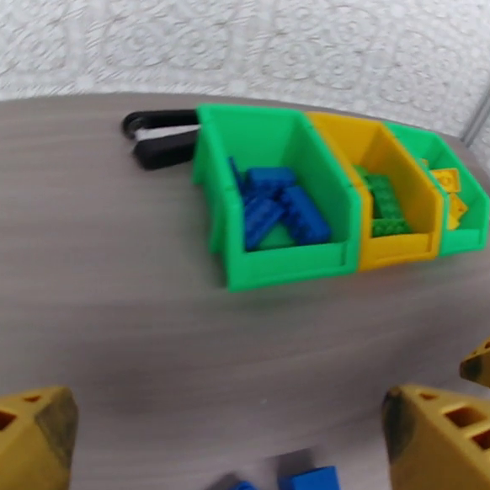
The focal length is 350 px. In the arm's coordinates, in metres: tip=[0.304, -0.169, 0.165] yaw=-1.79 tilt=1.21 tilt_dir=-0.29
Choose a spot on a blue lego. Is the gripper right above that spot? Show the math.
Blue lego: pixel (312, 489)
Spot straight below the gripper: (179, 459)
Gap right in the picture ≈ 0.084 m
Gap up in the picture ≈ -0.025 m
Picture right, in the arm's axes = (cos(yaw), sin(yaw)) = (cos(-1.79), sin(-1.79)) = (-0.217, -0.976)
Picture up, in the arm's axes = (-sin(yaw), cos(yaw)) = (0.976, -0.217)
Move = gap right × picture right + gap up × picture up = 0.084 × (-0.217, -0.976) + (-0.025) × (0.976, -0.217) = (-0.043, -0.077) m
Goal = tip + move = (0.304, -0.169) + (-0.043, -0.077) = (0.261, -0.246) m
Length of the move = √((-0.043)² + (-0.077)²) = 0.088 m
Lined up (within 0.02 m)? 0.088 ≥ 0.02, so no
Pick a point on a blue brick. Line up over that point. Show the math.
Blue brick: pixel (303, 219)
Spot straight below the gripper: (179, 459)
Gap right in the picture ≈ 0.098 m
Gap up in the picture ≈ 0.206 m
Picture right, in the arm's axes = (cos(yaw), sin(yaw)) = (cos(-1.79), sin(-1.79)) = (-0.217, -0.976)
Picture up, in the arm's axes = (-sin(yaw), cos(yaw)) = (0.976, -0.217)
Move = gap right × picture right + gap up × picture up = 0.098 × (-0.217, -0.976) + 0.206 × (0.976, -0.217) = (0.180, -0.140) m
Goal = tip + move = (0.304, -0.169) + (0.180, -0.140) = (0.484, -0.309) m
Length of the move = √(0.180² + (-0.140)²) = 0.228 m
Lined up already (within 0.02 m)? 0.228 ≥ 0.02, so no
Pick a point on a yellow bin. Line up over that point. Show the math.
Yellow bin: pixel (359, 141)
Spot straight below the gripper: (179, 459)
Gap right in the picture ≈ 0.191 m
Gap up in the picture ≈ 0.342 m
Picture right, in the arm's axes = (cos(yaw), sin(yaw)) = (cos(-1.79), sin(-1.79)) = (-0.217, -0.976)
Picture up, in the arm's axes = (-sin(yaw), cos(yaw)) = (0.976, -0.217)
Move = gap right × picture right + gap up × picture up = 0.191 × (-0.217, -0.976) + 0.342 × (0.976, -0.217) = (0.292, -0.261) m
Goal = tip + move = (0.304, -0.169) + (0.292, -0.261) = (0.596, -0.430) m
Length of the move = √(0.292² + (-0.261)²) = 0.392 m
Lined up already (within 0.02 m)? 0.392 ≥ 0.02, so no
